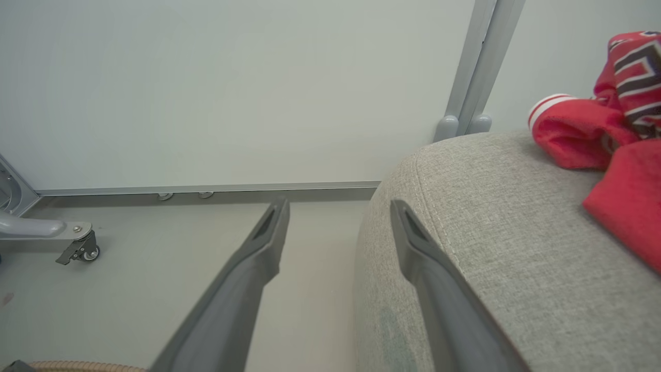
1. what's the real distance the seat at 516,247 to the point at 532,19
Approx. 43.7 centimeters.
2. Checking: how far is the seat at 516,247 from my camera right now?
Approx. 13.0 centimeters.
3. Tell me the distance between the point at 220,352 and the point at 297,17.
Approx. 42.8 centimeters.
